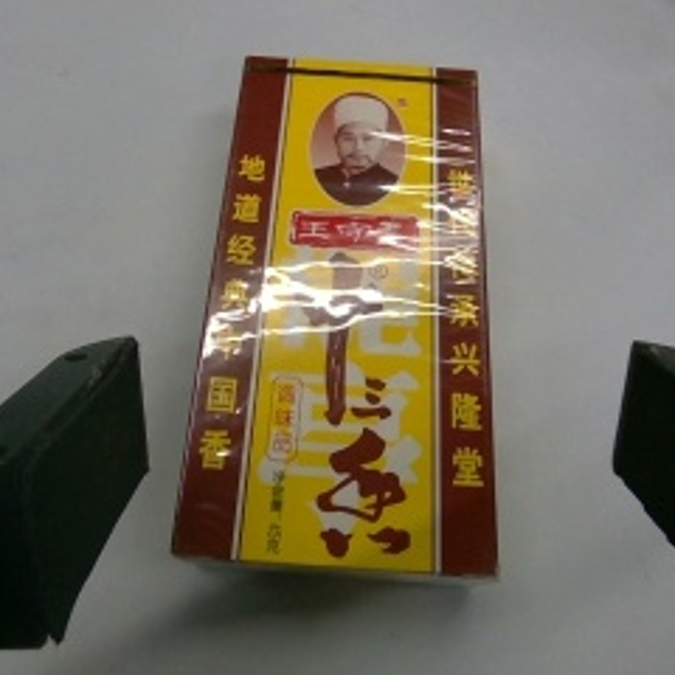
I'm curious how wide the box is. Answer in centimeters.
=> 5.8 centimetres
what is distance of the box to the camera
Answer in centimeters.
=> 11.6 centimetres
